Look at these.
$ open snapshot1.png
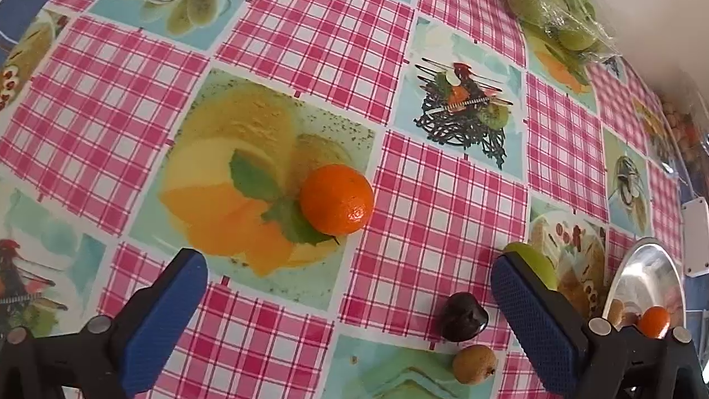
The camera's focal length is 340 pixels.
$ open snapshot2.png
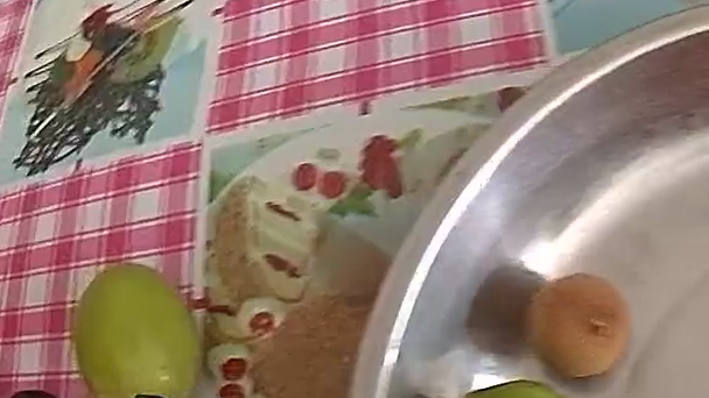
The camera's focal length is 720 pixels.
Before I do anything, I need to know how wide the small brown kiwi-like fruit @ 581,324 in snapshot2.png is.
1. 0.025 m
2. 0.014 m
1
